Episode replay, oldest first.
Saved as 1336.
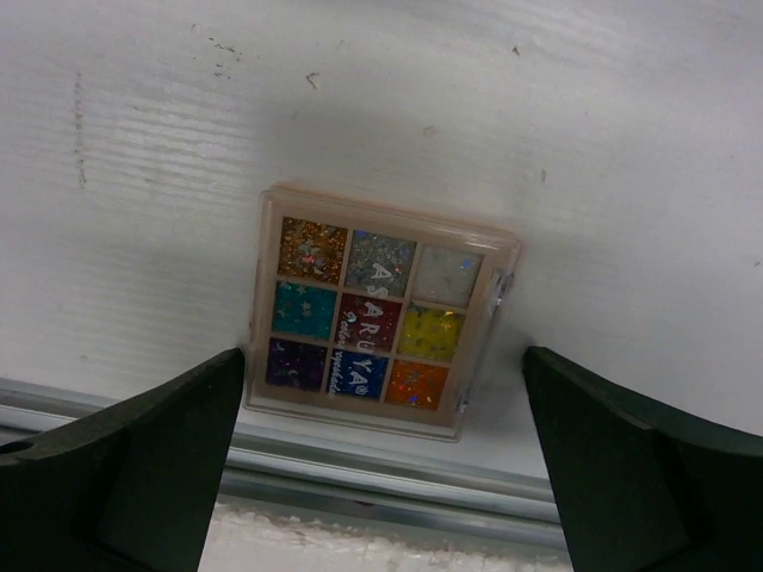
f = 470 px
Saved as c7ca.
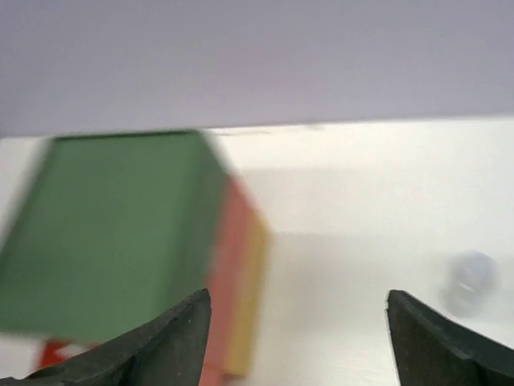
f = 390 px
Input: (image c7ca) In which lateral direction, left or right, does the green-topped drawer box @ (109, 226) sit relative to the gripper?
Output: left
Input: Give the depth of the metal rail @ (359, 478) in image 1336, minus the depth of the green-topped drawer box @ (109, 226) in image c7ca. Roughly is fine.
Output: -16 cm
